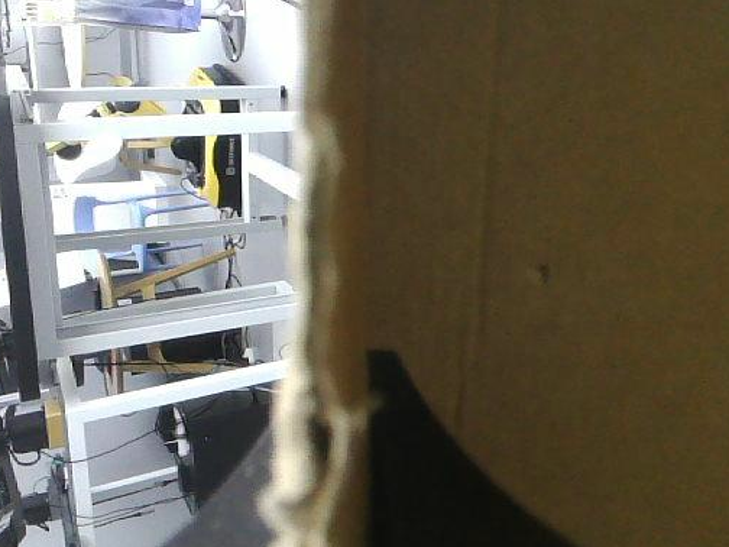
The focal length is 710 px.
Q: Estimate depth: the spot at (233, 211). Answer in centimeters. Digits only.
A: 359
Q: Estimate depth: the spot at (266, 152). Answer in centimeters. Digits only.
A: 316
Q: Estimate depth: the spot at (268, 379). Answer in centimeters. Digits only.
A: 227
Q: Estimate depth: the spot at (44, 410). Answer in centimeters. Digits only.
A: 218
Q: Estimate depth: the spot at (36, 295). Answer in centimeters. Digits only.
A: 182
